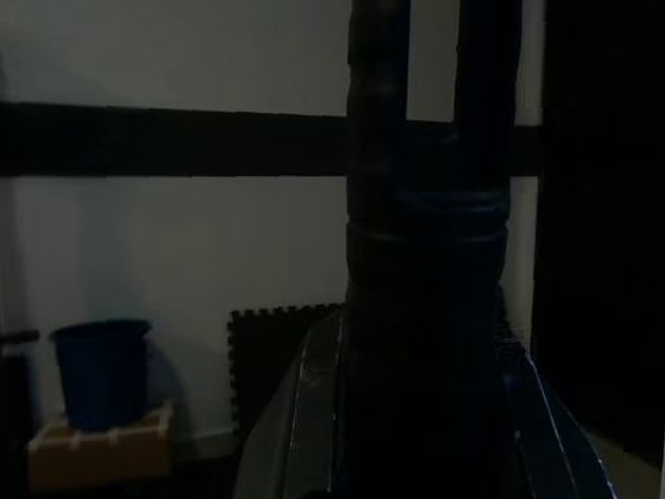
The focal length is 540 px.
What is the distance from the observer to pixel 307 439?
0.065 m

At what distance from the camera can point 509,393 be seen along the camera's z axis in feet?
0.230

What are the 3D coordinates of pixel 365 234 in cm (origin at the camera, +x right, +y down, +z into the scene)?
(0.4, -0.2, 6.6)

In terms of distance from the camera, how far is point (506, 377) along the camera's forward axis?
73mm

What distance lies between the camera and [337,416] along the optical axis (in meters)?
0.069

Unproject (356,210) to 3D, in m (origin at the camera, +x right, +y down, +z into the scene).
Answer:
(0.003, -0.005, 0.066)

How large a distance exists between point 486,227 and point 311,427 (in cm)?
3.3

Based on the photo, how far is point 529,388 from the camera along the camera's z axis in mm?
71

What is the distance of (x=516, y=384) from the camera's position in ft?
0.235

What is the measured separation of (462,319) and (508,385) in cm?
1.4

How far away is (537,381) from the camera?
2.85 inches

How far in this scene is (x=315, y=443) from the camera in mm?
65

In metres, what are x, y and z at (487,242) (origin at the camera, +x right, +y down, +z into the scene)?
(0.019, -0.001, 0.065)

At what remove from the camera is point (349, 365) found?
0.073 m

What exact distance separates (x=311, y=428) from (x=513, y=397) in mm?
27
